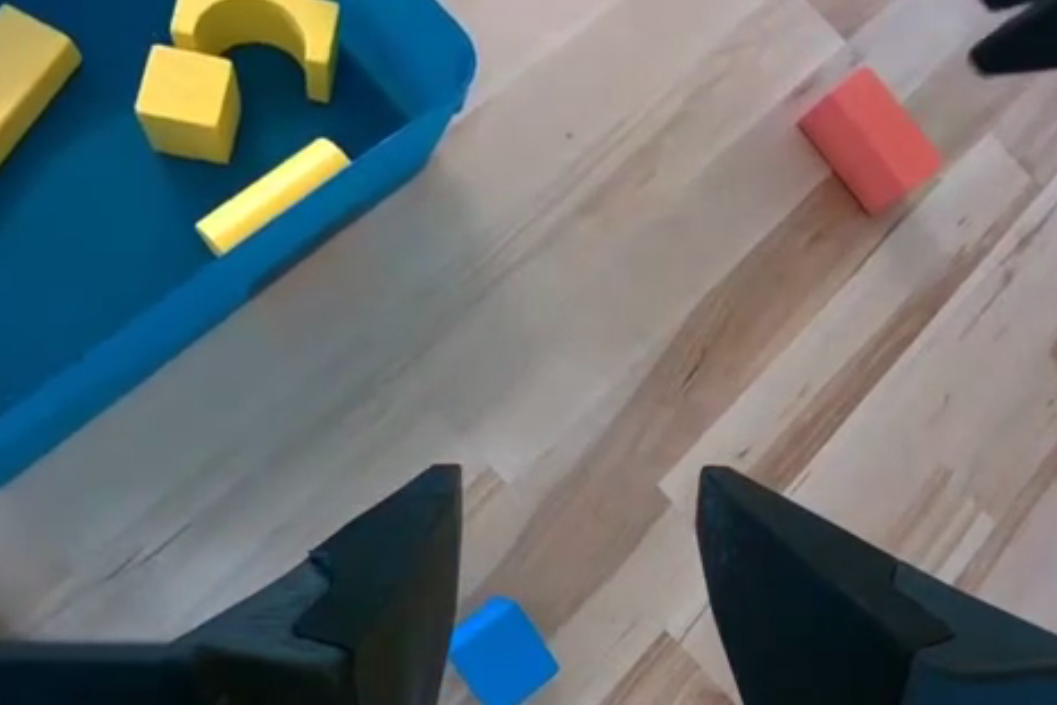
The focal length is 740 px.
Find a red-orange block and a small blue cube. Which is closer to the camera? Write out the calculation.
Red-orange block: at (871, 142), depth ≈ 34.7 cm
Small blue cube: at (503, 660), depth ≈ 26.3 cm
Comparison: 26.3 < 34.7
Answer: small blue cube
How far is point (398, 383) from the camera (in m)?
0.306
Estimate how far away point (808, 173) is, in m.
0.370
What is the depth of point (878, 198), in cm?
36.0
